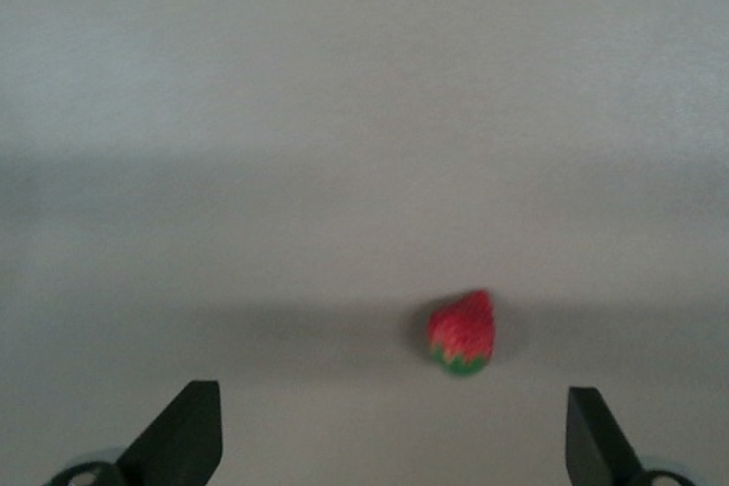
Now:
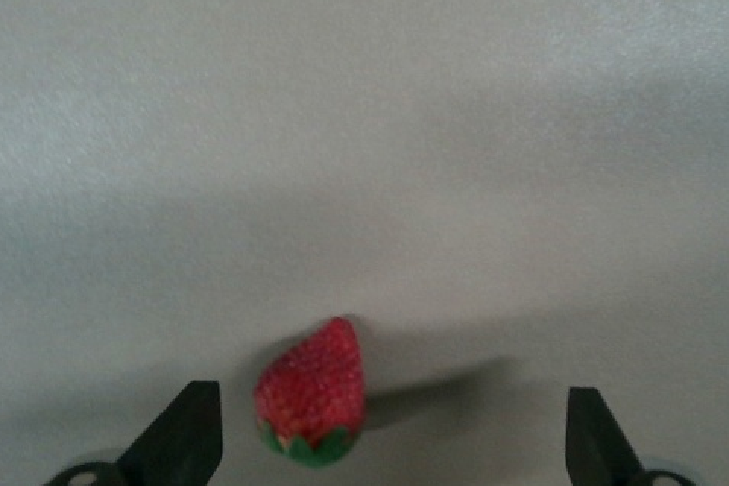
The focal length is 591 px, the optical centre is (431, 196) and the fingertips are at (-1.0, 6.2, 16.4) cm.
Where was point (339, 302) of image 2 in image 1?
[480, 280]
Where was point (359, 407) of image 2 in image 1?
[491, 345]
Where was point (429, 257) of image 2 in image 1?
[543, 260]
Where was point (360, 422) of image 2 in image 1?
[489, 356]
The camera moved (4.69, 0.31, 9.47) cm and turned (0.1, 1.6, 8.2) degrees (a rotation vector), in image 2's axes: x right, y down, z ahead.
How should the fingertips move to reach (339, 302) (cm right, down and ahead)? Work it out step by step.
In image 1: (480, 280)
Lens distortion: small
With the camera's turn undone = (480, 280) rotated by (-0.1, -1.6, -8.2) degrees = (475, 274)
Parallax in x = 475 - 339 = 136 px
Pixels from centre = 475 - 431 = 44 px
Depth = (focal length · move right - pixels from centre · move ahead) / parallax = (591 · 4.69 - 44 · 9.47) / 136 = (2771.79 - 416.68) / 136 = 2355.11 / 136 = 17.3 cm
Right of the camera = (x - centre x) · depth / focal length = (339 - 431) · 17.3 / 591 = -2.7 cm
Down from the camera = (y - centre y) · depth / focal length = (302 - 196) · 17.3 / 591 = 3.1 cm
Offset = (right, down, depth) - fingertips = (-2.7, 3.1, 17.3) - (-1.0, 6.2, 16.4) = (-1.7, -3.1, 0.9) cm
Would the fingertips close on that exact spot? no
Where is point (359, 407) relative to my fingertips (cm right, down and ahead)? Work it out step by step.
In image 1: (491, 345)
Lens distortion: small
With the camera's turn undone = (491, 345) rotated by (-0.1, -1.6, -8.2) degrees = (495, 337)
Parallax in x = 495 - 359 = 136 px
Pixels from centre = 495 - 431 = 64 px
Depth = (focal length · move right - pixels from centre · move ahead) / parallax = (591 · 4.69 - 64 · 9.47) / 136 = (2771.79 - 606.08) / 136 = 2165.71 / 136 = 15.9 cm
Right of the camera = (x - centre x) · depth / focal length = (359 - 431) · 15.9 / 591 = -1.9 cm
Down from the camera = (y - centre y) · depth / focal length = (407 - 196) · 15.9 / 591 = 5.7 cm
Offset = (right, down, depth) - fingertips = (-1.9, 5.7, 15.9) - (-1.0, 6.2, 16.4) = (-0.9, -0.5, -0.5) cm
Would the fingertips close on that exact spot? yes
